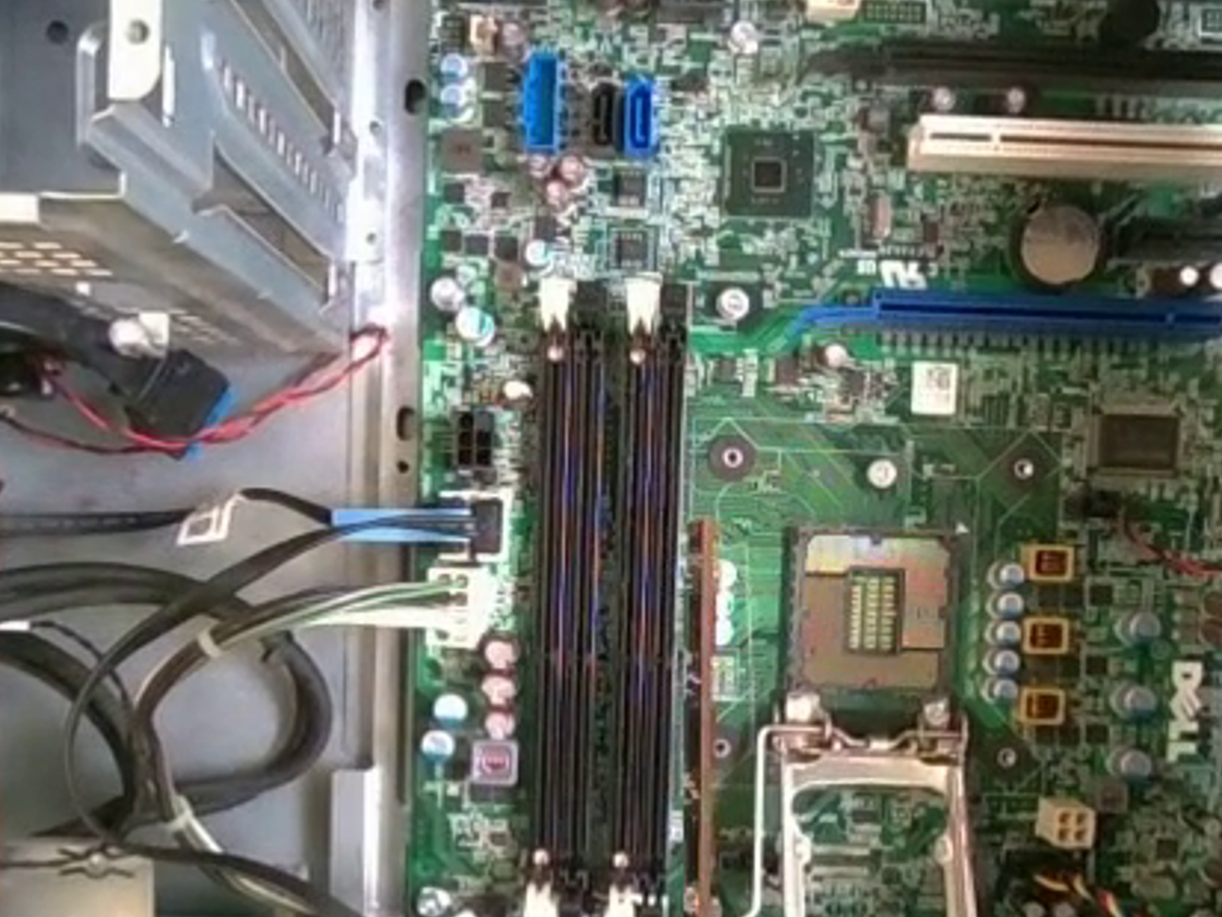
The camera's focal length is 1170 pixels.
Tell me the width of the square chip socket at (877, 610) in the real world.
(a) 4.1 centimetres
(b) 19.6 centimetres
(c) 9.0 centimetres
(a) 4.1 centimetres
How far does the green board at (909, 341) lie from the point of view of this shot?
(a) 41.8 centimetres
(b) 29.8 centimetres
(b) 29.8 centimetres
How much distance separates the camera from the square chip socket at (877, 610)?
(a) 54.9 centimetres
(b) 30.2 centimetres
(b) 30.2 centimetres
